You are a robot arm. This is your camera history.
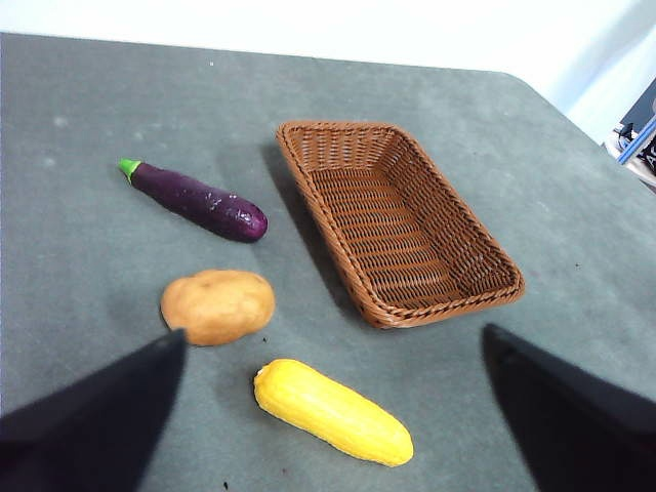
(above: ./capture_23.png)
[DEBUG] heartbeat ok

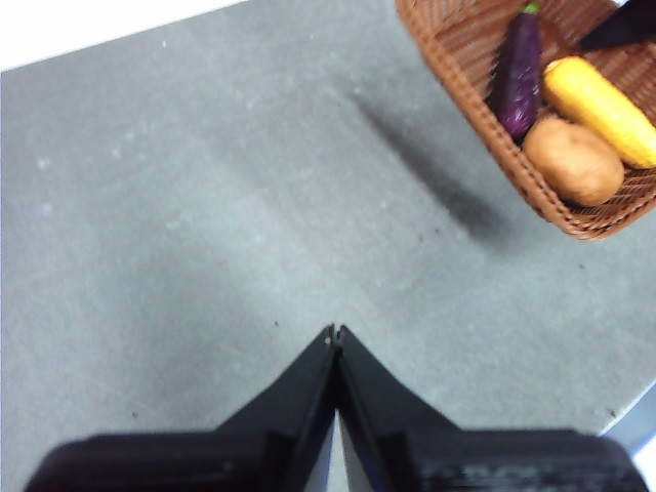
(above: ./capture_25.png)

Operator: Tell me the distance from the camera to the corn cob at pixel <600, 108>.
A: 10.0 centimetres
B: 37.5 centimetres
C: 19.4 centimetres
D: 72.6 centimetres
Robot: B
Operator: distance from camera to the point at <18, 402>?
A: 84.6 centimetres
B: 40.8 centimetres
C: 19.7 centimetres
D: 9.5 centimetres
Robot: B
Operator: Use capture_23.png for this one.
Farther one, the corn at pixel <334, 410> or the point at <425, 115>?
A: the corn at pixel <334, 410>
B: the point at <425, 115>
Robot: B
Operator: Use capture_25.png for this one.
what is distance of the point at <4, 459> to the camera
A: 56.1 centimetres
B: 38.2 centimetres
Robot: B
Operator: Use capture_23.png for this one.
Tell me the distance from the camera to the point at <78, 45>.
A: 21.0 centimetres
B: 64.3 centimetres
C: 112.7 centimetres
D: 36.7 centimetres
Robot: B
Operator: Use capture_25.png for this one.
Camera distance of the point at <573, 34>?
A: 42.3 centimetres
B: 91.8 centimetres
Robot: A
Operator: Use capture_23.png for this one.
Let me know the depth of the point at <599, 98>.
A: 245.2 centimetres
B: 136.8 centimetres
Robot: B
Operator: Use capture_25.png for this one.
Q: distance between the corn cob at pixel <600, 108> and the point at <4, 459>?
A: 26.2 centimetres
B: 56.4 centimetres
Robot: B
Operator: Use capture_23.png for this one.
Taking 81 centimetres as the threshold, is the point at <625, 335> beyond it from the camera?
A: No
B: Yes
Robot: A
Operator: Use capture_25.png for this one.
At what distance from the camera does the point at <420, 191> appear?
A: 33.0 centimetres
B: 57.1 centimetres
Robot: B
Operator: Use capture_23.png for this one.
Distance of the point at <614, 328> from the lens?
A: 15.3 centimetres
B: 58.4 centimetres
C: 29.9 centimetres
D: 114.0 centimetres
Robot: B
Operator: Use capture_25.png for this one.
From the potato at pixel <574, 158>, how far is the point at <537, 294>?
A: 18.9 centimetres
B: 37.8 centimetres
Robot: A
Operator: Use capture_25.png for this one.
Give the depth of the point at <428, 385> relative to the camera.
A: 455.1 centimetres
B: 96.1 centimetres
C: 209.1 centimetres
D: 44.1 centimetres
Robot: D
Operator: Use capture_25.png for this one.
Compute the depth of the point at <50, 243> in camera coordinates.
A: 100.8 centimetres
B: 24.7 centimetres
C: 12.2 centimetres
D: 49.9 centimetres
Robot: D
